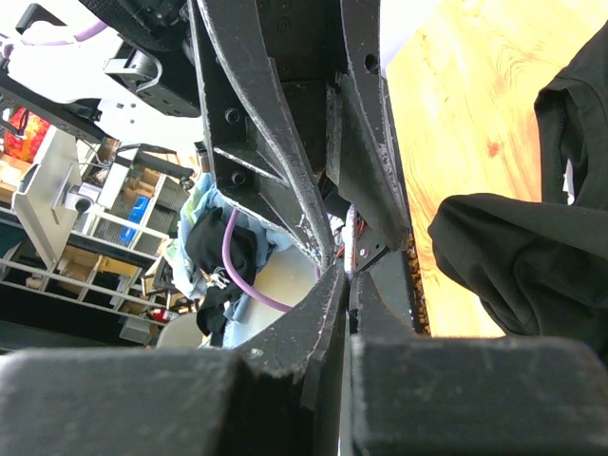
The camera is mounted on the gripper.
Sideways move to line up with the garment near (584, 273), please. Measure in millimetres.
123 right
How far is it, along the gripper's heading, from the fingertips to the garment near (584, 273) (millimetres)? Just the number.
38
